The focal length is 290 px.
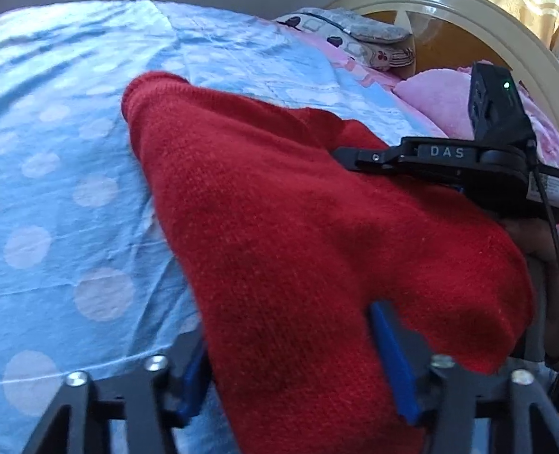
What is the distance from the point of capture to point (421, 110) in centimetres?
63.7

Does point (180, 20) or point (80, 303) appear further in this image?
point (180, 20)

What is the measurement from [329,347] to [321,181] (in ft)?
0.294

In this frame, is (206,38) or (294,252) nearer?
(294,252)

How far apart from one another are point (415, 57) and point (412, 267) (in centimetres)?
126.0

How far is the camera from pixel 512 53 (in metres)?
0.646

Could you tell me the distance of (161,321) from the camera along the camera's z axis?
0.383 feet

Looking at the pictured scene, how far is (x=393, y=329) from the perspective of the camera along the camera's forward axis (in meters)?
0.089

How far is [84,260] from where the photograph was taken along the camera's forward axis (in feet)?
0.394

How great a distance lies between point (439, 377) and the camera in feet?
0.207

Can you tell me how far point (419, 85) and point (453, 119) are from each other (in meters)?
0.151

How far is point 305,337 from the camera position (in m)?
0.085

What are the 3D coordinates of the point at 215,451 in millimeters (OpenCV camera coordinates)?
(-26, 86, 84)

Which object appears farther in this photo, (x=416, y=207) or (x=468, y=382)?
(x=416, y=207)

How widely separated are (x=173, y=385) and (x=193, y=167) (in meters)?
0.085

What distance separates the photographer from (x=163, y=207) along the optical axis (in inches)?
4.78

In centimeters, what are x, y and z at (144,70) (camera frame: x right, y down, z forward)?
(-16.1, -18.3, 27.9)

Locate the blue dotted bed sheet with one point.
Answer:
(32, 203)

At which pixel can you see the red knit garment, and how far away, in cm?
[288, 212], 11.1 cm
